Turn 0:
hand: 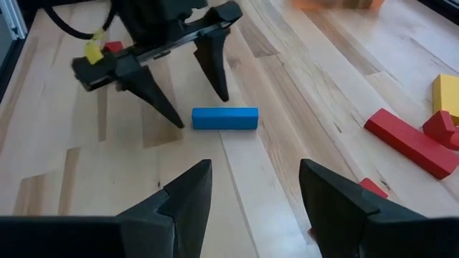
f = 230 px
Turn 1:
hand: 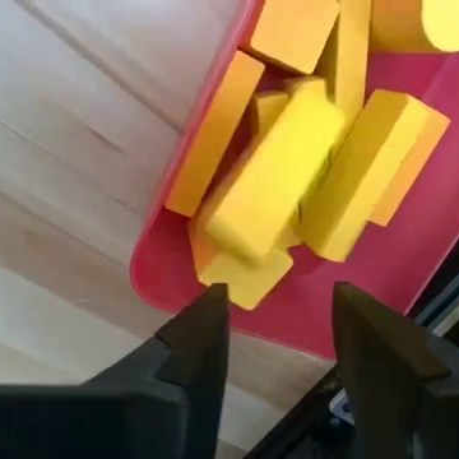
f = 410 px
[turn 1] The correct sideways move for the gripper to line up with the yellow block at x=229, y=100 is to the left.
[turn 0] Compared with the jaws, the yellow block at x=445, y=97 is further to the right in the image.
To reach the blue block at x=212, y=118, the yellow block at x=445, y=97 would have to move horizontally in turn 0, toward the left.
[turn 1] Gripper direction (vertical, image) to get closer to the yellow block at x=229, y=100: up.
